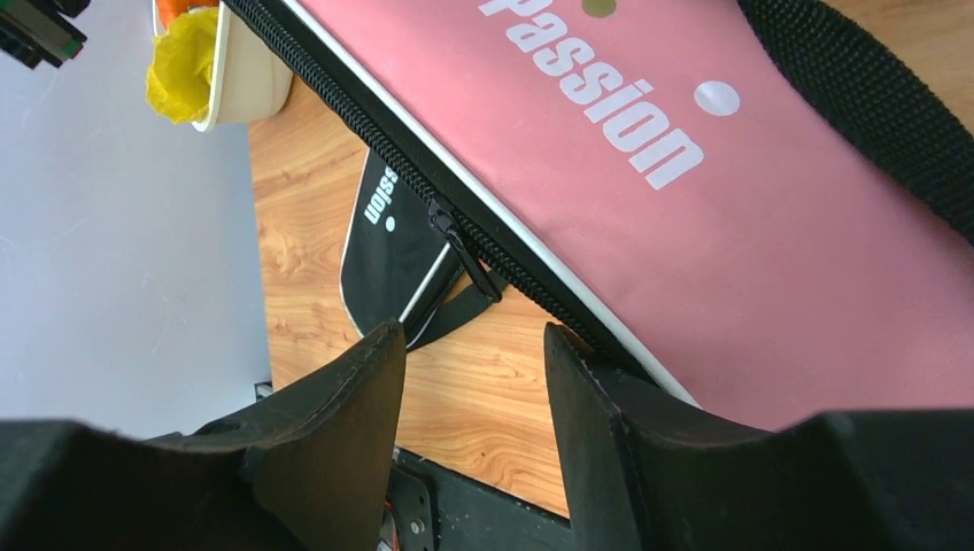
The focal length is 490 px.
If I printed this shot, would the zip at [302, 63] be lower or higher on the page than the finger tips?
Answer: higher
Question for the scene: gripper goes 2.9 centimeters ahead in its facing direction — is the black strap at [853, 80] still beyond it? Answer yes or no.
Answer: yes
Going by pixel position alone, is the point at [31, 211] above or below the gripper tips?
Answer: above
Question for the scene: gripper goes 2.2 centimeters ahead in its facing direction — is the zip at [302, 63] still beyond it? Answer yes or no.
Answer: yes
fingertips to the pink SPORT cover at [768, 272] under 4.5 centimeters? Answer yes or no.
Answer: no
